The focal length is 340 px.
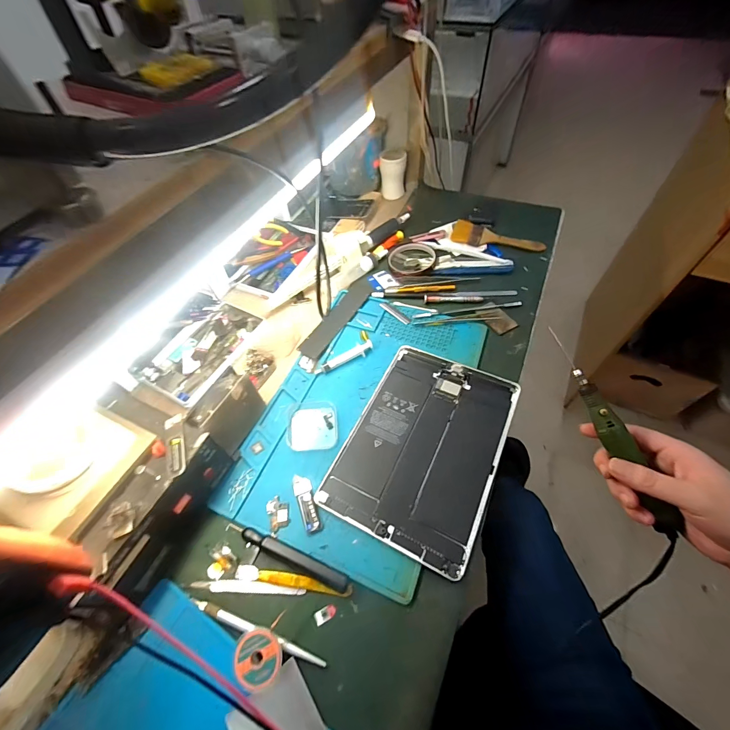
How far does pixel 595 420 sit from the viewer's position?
0.326 meters

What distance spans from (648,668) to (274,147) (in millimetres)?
1247

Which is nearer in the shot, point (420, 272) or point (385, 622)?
point (385, 622)

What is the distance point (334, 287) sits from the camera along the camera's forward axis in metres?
0.579

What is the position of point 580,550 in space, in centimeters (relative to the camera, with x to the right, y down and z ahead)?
(62.1, 53.7, 98.8)

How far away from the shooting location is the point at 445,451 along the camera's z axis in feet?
1.341

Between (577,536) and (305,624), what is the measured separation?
39.25 inches

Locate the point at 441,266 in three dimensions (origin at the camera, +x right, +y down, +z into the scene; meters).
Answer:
(0.132, -0.169, 0.590)

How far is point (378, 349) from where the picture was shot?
19.97 inches

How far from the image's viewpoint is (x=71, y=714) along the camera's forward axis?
29.5 cm

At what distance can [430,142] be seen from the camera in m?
0.634

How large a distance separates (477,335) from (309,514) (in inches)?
13.24

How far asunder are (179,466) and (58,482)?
94 millimetres

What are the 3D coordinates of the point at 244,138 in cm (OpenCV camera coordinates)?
(-10.4, -19.5, 29.6)

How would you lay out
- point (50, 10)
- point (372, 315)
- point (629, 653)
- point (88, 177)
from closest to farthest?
point (88, 177), point (50, 10), point (372, 315), point (629, 653)

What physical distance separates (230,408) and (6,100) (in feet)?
0.996

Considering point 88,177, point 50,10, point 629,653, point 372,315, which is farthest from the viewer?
point 629,653

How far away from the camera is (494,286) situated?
56.4cm

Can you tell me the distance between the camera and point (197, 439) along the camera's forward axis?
35.1cm

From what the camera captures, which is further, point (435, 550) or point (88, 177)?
point (435, 550)

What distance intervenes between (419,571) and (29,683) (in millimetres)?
355

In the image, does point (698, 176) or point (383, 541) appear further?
point (698, 176)

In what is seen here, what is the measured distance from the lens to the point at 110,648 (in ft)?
1.041
